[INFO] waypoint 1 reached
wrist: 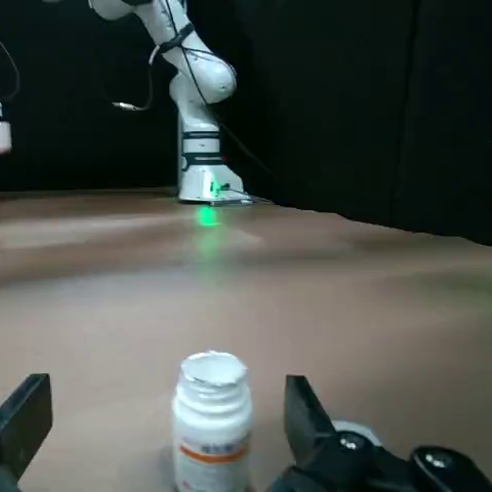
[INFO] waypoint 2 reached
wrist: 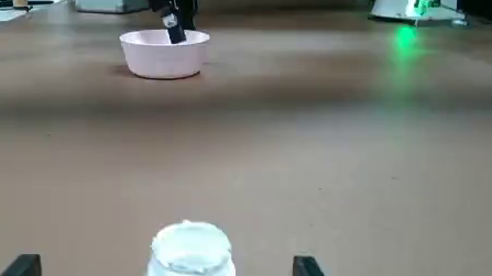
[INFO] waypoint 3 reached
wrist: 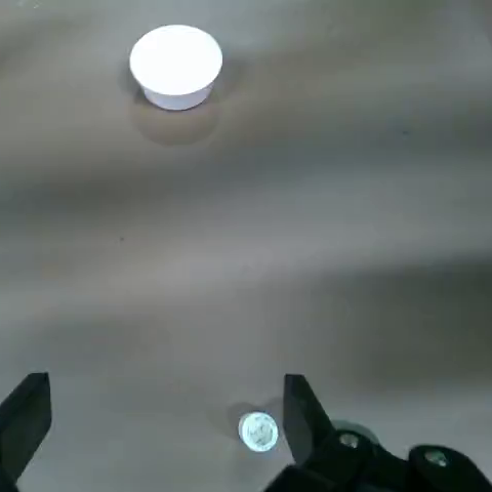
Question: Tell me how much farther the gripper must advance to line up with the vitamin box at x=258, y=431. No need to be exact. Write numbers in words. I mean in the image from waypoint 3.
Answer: twenty centimetres

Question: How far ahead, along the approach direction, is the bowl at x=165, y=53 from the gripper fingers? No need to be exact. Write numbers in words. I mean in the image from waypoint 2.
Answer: thirty-eight centimetres

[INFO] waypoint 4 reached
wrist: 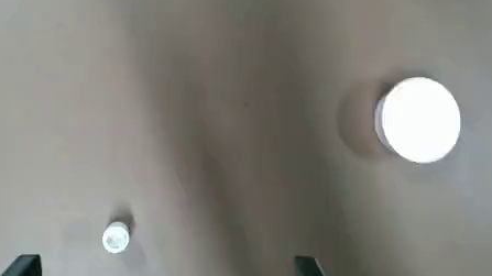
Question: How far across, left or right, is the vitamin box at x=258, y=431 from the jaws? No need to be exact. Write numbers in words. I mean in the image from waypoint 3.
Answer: seven centimetres to the right

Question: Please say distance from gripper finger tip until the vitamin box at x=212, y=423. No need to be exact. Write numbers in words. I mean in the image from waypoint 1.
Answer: two centimetres

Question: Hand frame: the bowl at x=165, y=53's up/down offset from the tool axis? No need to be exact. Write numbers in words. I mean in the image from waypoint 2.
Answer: nine centimetres up

